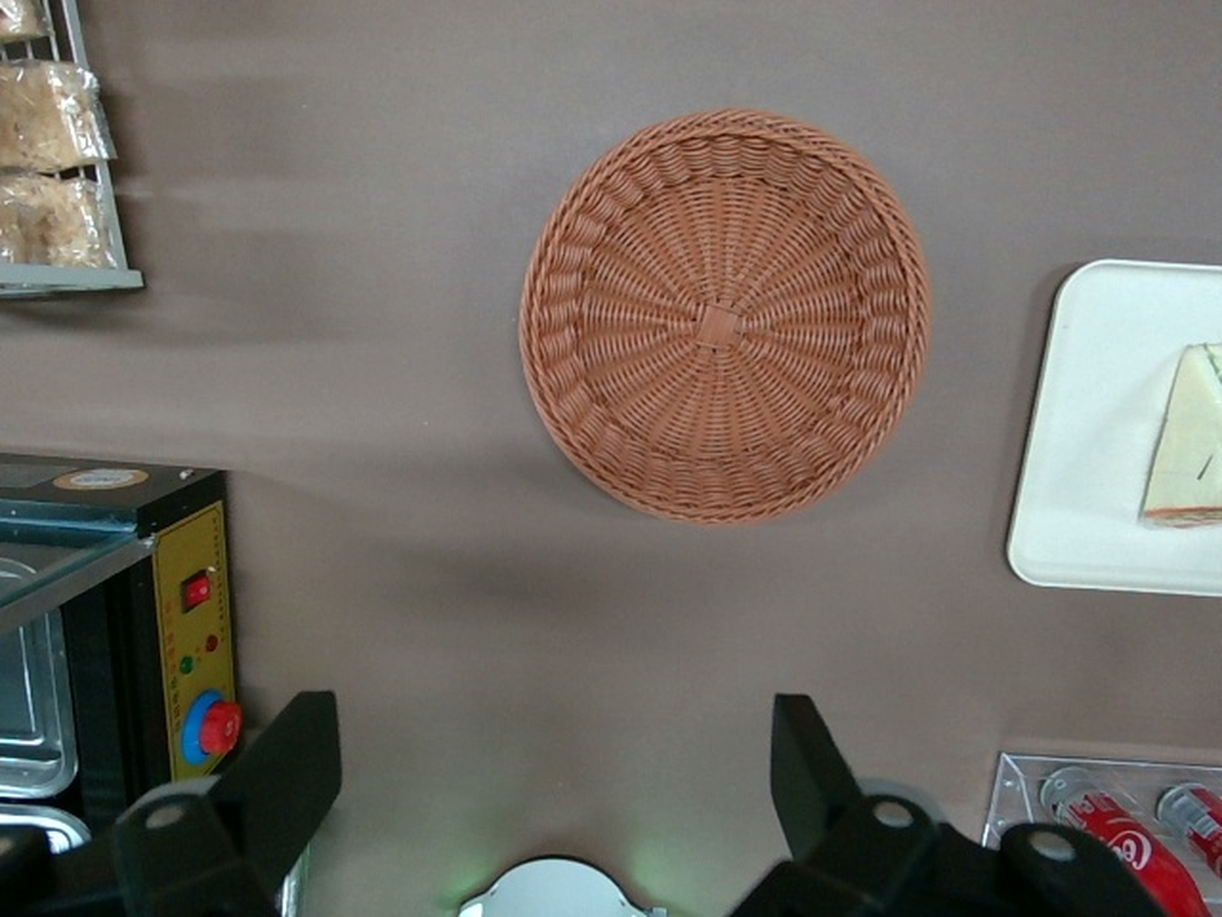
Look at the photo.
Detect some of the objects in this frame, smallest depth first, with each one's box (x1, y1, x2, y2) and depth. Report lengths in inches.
- black yellow toaster oven: [0, 455, 242, 837]; 20.2 in
- packaged bread: [0, 61, 113, 172]; 20.4 in
- packaged bread: [0, 176, 116, 267]; 21.0 in
- round wicker basket: [519, 111, 930, 523]; 22.6 in
- white rectangular tray: [1008, 260, 1222, 596]; 22.7 in
- red soda can: [1041, 766, 1211, 917]; 25.4 in

